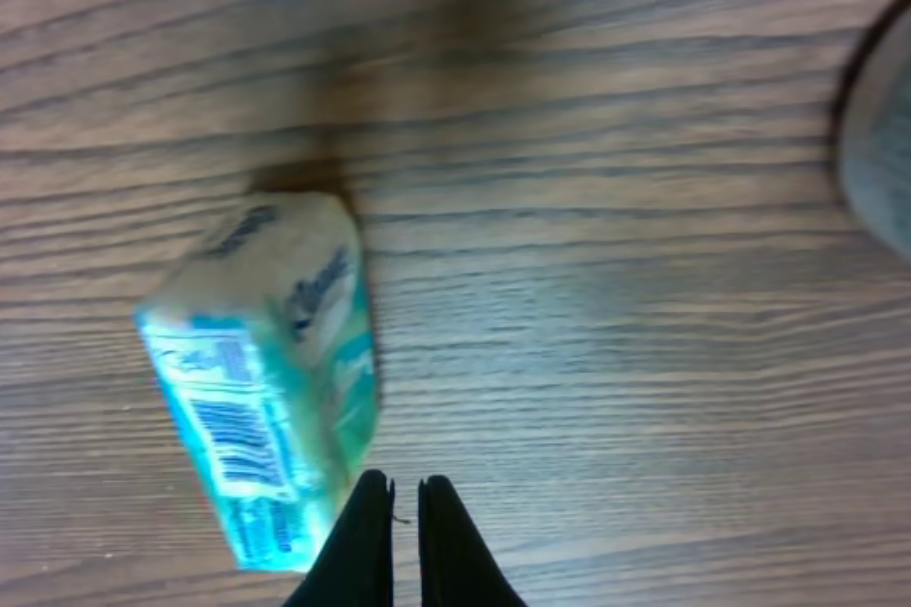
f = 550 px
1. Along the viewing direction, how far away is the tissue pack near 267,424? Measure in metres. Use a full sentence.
From the lens, the tissue pack near 267,424 is about 0.098 metres away.
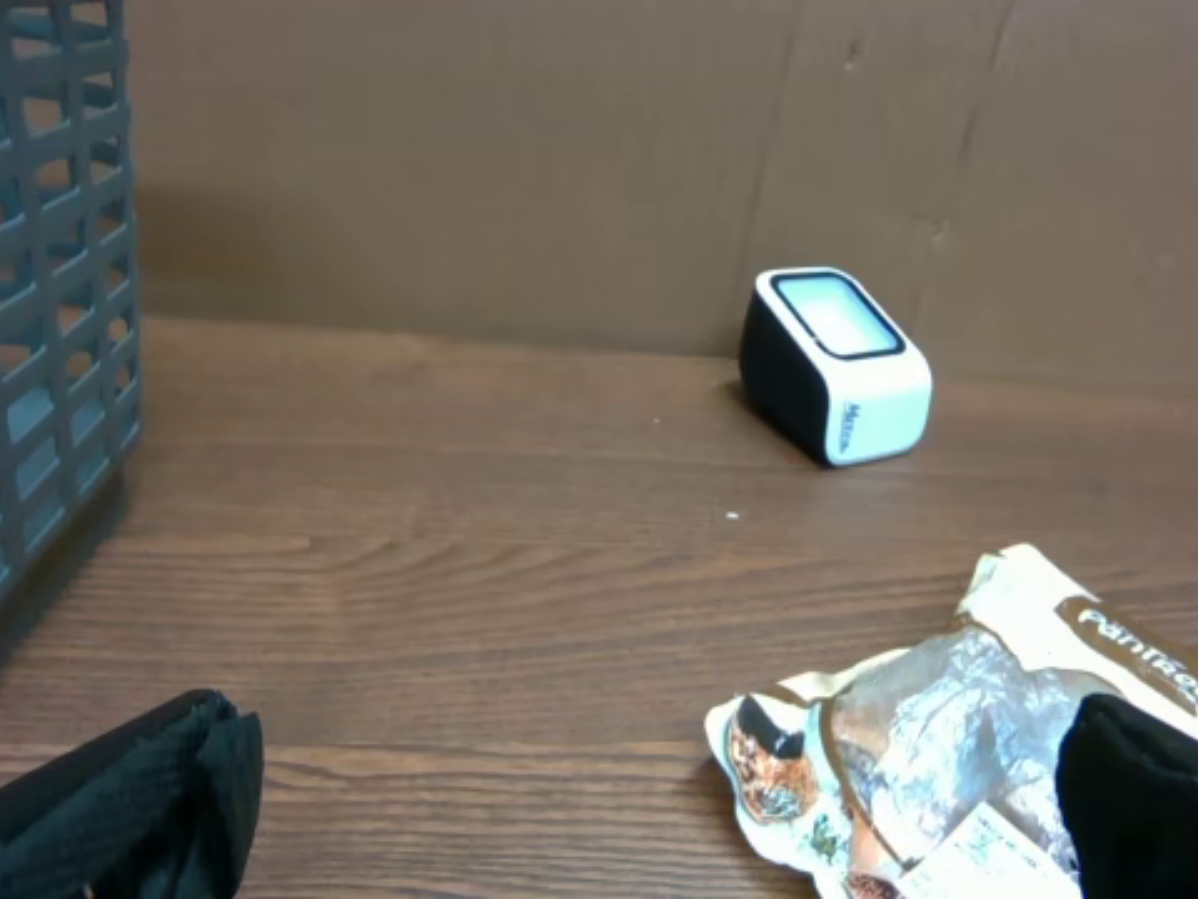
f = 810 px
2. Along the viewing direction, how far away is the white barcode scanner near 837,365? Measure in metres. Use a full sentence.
From the lens, the white barcode scanner near 837,365 is about 0.494 metres away.
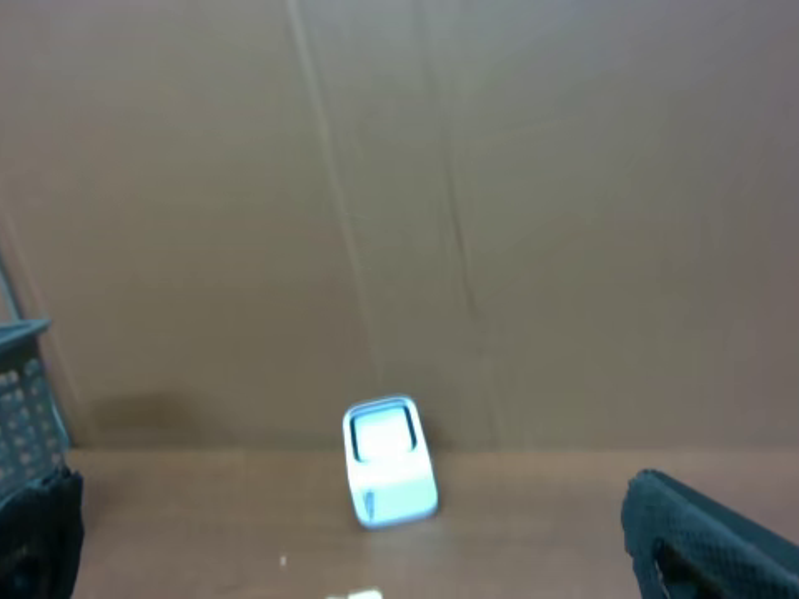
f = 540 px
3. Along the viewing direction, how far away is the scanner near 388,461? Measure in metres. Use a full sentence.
From the lens, the scanner near 388,461 is about 0.583 metres away.
